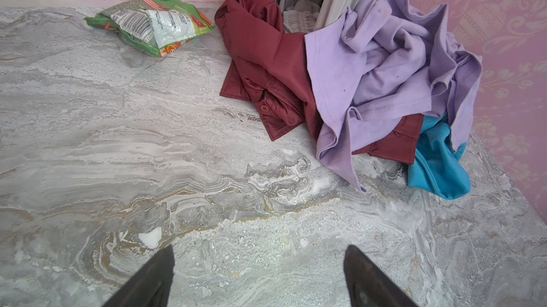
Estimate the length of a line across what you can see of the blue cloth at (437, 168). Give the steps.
Actual size ≈ 12.7 cm
Edge pixels: (433, 117), (440, 196)
Apparent size = √((440 - 433)² + (196 - 117)²) = 79 px
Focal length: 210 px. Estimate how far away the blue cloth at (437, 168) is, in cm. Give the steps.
Distance from the camera = focal length × actual size / apparent size = 210 × 12.7 / 79 = 33.8 cm
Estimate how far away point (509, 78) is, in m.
0.505
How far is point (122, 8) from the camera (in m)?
0.289
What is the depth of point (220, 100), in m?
0.313
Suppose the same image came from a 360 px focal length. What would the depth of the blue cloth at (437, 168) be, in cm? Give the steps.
Distance from the camera = focal length × actual size / apparent size = 360 × 12.7 / 79 = 57.9 cm
